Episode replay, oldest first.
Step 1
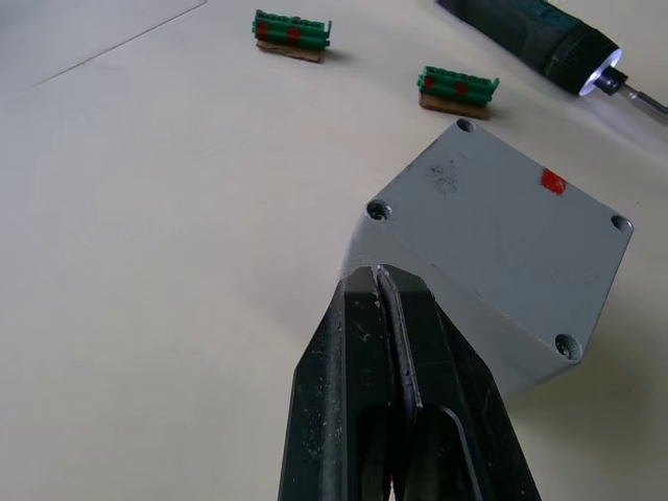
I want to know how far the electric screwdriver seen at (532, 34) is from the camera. 28 cm
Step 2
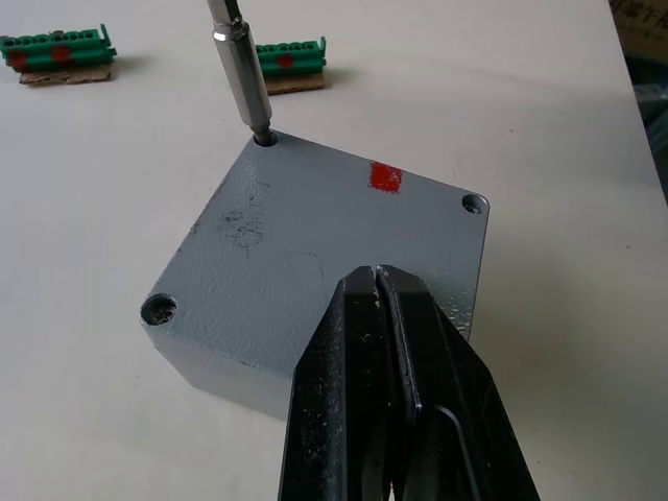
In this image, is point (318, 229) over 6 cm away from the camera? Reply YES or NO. YES
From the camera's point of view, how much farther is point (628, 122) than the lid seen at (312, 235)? 14 cm
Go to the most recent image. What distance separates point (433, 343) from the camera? 7 cm
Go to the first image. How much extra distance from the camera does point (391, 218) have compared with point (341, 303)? 5 cm
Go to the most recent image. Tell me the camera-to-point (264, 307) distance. 10 cm
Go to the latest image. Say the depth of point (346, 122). 22 cm
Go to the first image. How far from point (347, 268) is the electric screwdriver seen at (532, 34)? 25 cm
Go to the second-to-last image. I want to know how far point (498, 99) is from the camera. 28 cm
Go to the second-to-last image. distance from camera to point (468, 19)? 31 cm
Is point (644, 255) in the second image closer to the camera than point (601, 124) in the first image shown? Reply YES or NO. YES
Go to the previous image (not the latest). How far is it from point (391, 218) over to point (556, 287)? 5 cm
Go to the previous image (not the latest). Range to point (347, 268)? 13 cm
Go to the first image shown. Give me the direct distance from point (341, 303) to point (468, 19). 31 cm
